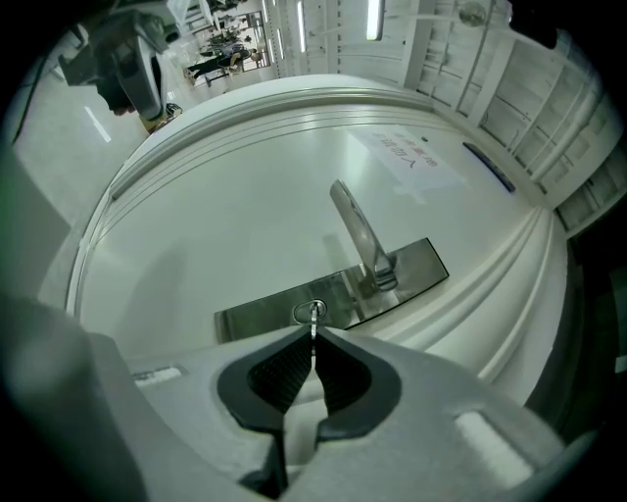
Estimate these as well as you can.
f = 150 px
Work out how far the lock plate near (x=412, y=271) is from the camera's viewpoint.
Approximately 6.9 in.
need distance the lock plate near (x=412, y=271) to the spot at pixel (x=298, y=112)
Approximately 27.5 in.
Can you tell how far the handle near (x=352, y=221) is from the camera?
Approximately 5.7 in.
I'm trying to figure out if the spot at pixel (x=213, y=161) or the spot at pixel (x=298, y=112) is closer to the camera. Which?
The spot at pixel (x=213, y=161).
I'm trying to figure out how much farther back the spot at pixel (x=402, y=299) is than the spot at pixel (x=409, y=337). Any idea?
Approximately 1.5 in.
